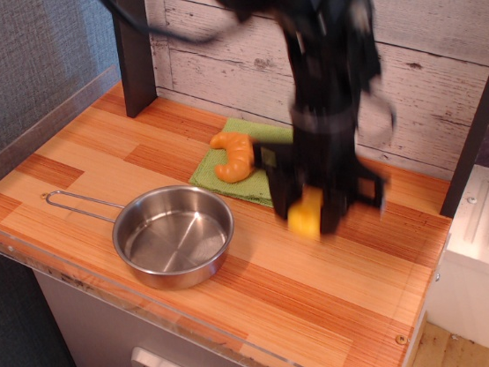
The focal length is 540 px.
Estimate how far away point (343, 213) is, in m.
0.374
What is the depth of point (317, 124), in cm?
33.2
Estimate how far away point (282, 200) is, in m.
0.398
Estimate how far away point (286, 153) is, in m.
0.383
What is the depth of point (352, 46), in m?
0.286
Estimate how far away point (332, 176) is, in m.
0.365
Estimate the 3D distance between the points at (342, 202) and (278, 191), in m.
0.049
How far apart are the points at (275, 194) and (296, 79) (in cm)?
9.8
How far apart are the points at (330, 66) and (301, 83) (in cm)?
2.0
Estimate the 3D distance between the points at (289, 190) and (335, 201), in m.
0.040
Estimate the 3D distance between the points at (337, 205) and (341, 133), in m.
0.052
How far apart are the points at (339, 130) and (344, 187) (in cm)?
5.4
